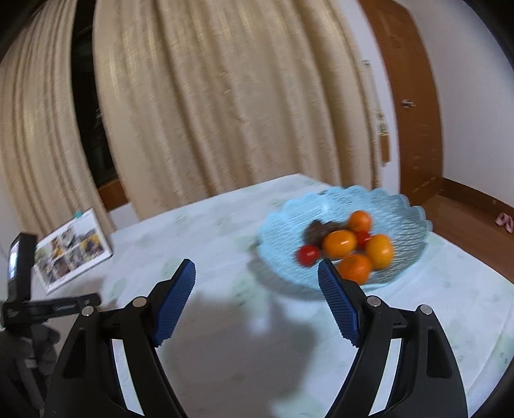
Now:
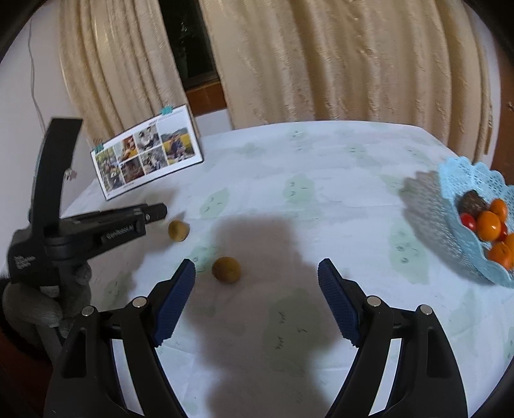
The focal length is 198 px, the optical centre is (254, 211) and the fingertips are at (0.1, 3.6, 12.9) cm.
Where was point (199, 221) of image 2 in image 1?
[108, 303]
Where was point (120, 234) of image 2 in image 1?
[65, 309]
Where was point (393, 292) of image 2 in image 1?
[229, 329]
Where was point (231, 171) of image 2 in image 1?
[129, 261]
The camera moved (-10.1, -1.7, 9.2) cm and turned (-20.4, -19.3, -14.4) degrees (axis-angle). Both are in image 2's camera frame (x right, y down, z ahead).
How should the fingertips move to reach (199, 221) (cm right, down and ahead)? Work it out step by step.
In image 1: (108, 303)
Lens distortion: too large to triangulate
Depth by eye ~ 26.4 cm
Right of the camera ~ -7.5 cm
Down from the camera ~ 1.4 cm
From the fingertips = (right, down, depth) - fingertips = (-7.5, 1.4, 26.4) - (0.1, 3.6, 12.9) = (-7.6, -2.2, 13.5) cm
Between the fingers? no
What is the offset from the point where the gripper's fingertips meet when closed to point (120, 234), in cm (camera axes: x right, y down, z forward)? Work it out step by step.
In image 1: (65, 309)
Lens distortion: too large to triangulate
Depth by eye ~ 11.6 cm
Right of the camera ~ -9.5 cm
Down from the camera ~ 1.6 cm
From the fingertips = (right, down, depth) - fingertips = (-9.5, 1.6, 11.6) - (0.1, 3.6, 12.9) = (-9.6, -2.0, -1.3) cm
Between the fingers? no
